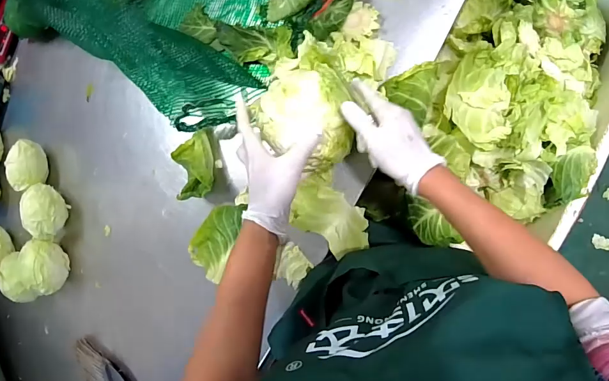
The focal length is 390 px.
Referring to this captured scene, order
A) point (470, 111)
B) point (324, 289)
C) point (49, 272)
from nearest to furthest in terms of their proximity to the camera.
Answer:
1. point (324, 289)
2. point (470, 111)
3. point (49, 272)

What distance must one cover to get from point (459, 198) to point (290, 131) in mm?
207

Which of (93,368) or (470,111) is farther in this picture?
(93,368)

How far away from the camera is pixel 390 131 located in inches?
16.32

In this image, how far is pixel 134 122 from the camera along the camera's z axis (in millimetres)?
682

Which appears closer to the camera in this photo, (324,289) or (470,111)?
(324,289)

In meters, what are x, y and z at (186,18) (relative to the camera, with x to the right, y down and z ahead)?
(-0.214, -0.298, 0.626)

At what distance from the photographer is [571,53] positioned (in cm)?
62.6

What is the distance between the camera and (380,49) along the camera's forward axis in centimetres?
53.6

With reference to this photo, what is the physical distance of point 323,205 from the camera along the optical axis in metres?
0.58

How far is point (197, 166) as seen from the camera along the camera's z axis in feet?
1.98

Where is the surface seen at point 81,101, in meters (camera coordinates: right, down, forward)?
(-0.487, -0.178, 0.734)

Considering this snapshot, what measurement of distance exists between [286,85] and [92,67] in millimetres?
526

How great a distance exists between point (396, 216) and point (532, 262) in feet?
1.10

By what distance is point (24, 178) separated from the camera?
0.69 meters

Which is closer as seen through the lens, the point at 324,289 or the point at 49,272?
the point at 324,289

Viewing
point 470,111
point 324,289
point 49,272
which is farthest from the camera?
point 49,272

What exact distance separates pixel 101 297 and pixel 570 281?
2.673 ft

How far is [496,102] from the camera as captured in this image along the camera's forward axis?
57.1 cm

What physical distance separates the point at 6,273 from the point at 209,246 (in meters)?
0.54

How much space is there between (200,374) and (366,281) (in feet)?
0.71

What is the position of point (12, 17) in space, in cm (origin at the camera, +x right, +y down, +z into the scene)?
(-70.4, -37.4, 66.6)

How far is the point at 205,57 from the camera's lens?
0.57 m
